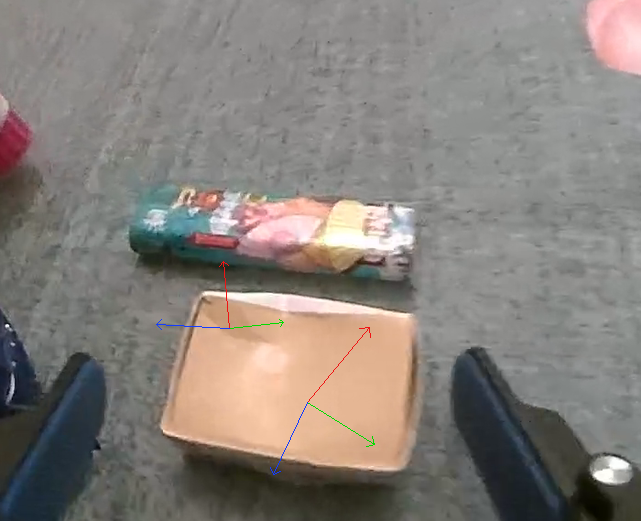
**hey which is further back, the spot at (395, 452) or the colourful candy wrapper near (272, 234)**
the colourful candy wrapper near (272, 234)

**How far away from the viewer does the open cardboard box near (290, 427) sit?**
11.1 cm

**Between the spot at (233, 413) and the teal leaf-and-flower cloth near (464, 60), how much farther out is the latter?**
8.0 cm

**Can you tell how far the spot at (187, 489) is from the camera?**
12.2 cm

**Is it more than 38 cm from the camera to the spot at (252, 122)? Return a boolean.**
false

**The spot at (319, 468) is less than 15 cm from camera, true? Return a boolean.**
true

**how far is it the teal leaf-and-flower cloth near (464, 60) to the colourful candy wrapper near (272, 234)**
10.5 cm

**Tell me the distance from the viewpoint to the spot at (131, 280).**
15.4 cm

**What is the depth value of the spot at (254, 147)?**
17.6 cm

